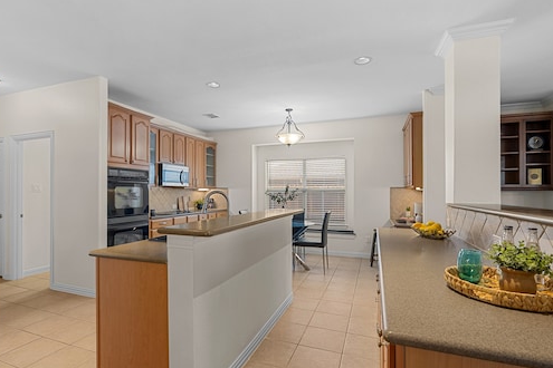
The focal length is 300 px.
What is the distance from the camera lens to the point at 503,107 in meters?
5.10

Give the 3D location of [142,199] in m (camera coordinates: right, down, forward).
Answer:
(-1.94, 0.22, 4.19)

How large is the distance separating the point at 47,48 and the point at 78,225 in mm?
1952

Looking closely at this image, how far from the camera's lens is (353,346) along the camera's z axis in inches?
98.4

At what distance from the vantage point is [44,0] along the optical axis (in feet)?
6.89

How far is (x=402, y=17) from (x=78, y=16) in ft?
8.30

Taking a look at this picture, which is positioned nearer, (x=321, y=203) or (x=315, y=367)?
(x=315, y=367)

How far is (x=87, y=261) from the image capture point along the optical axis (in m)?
3.42

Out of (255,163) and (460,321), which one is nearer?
(460,321)

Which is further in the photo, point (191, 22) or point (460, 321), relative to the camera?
point (191, 22)

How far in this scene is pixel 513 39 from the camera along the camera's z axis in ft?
9.64

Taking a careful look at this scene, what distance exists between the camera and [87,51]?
9.39 ft

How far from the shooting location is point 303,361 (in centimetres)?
225

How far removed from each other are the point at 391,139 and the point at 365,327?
3.73m

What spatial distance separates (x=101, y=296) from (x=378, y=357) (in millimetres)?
2084

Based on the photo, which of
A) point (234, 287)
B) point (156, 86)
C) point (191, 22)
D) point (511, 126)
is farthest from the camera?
point (511, 126)

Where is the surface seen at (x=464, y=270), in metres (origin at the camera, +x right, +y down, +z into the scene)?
(0.74, 0.35, 1.23)

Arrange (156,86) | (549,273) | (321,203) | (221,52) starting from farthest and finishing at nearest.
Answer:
(321,203) → (156,86) → (221,52) → (549,273)

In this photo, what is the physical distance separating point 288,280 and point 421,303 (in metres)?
2.49

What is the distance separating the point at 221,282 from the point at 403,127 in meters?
4.61

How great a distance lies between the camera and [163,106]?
4777 mm

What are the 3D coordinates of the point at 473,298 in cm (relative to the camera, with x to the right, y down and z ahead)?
(69, 41, 110)

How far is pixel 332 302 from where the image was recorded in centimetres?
345
